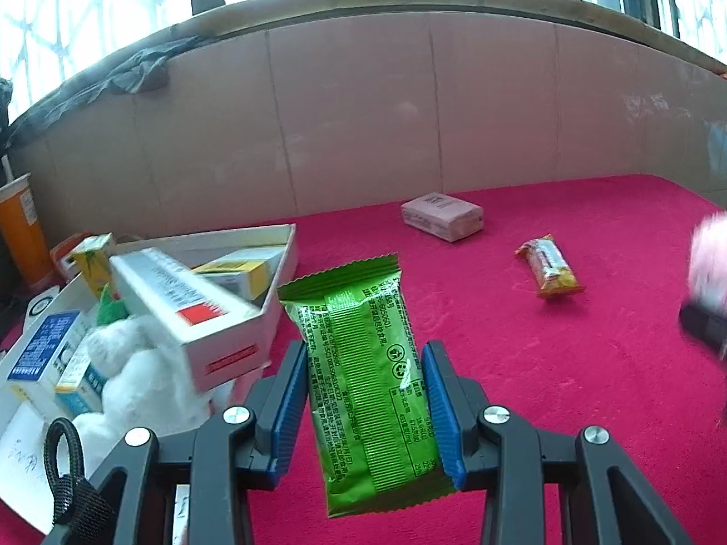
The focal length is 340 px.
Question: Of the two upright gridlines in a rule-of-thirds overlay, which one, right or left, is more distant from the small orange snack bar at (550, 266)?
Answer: left

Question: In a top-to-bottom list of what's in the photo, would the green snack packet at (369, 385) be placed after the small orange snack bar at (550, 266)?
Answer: yes

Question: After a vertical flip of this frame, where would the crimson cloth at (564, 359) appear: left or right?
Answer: right

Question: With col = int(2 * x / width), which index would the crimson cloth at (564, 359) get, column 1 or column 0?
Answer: column 1

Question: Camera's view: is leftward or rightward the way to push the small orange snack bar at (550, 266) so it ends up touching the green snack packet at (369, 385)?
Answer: leftward

